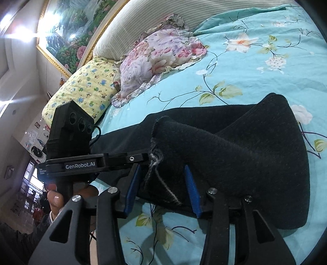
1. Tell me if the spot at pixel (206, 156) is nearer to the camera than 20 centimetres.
Yes
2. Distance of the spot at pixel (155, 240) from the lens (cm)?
11.4 centimetres
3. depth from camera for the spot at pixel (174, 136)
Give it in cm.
12.6 centimetres
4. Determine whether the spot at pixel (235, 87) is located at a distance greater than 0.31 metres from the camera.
No
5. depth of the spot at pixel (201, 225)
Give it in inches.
3.8 inches
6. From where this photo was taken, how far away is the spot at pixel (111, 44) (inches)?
20.3 inches
